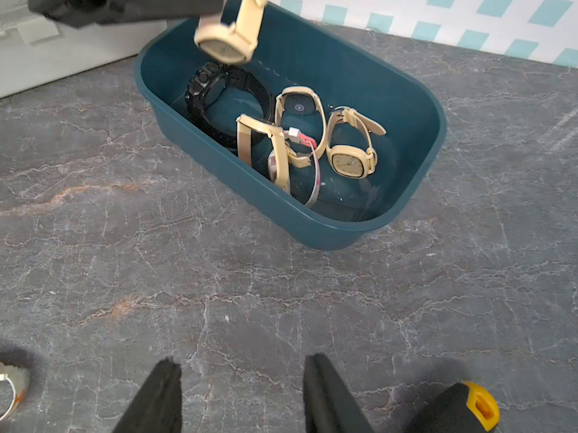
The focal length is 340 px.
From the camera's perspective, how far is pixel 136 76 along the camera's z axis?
0.841 feet

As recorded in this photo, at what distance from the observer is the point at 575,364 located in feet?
0.932

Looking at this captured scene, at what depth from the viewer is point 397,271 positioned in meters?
0.292

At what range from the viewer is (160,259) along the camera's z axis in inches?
10.29

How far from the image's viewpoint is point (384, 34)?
435 mm

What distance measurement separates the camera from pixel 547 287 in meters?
0.309

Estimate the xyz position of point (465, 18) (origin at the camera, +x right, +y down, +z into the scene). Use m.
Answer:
(0.217, -0.234, 0.449)

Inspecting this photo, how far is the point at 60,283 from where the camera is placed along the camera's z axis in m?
0.239

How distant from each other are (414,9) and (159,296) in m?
0.442

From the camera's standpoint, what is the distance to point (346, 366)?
0.253m

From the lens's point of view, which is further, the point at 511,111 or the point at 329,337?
the point at 511,111

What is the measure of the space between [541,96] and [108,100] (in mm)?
477

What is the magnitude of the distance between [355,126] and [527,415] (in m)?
0.238

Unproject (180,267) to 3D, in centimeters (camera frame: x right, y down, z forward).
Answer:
(-8.7, 3.7, 26.1)

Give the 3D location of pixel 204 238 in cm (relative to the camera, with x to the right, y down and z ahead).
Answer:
(-7.1, 1.7, 27.5)

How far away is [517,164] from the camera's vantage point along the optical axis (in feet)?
1.199

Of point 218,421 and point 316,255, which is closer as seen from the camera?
point 218,421

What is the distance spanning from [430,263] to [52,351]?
293 millimetres

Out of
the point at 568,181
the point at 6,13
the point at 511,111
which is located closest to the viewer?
the point at 6,13

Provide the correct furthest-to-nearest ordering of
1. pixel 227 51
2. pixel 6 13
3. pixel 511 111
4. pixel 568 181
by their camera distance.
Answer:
pixel 511 111 > pixel 568 181 > pixel 6 13 > pixel 227 51

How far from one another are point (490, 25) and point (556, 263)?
0.296 metres

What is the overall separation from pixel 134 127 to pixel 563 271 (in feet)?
1.293

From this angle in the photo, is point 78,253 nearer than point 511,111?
Yes
